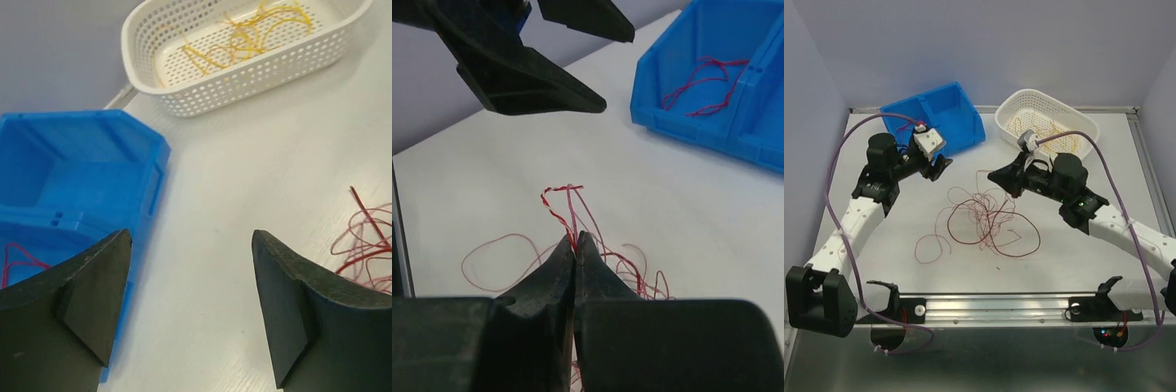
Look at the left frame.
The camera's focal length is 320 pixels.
**What forward advance puts the fingertips level with the white perforated basket at (266, 73)?**
Around 13.1 inches

**Would a 4.5 inches advance of the TCP along its approach vector fall short of the blue bin at (54, 188)?**
Yes

**Sideways move to line up with the blue bin at (54, 188), please.**
9.3 inches to the left

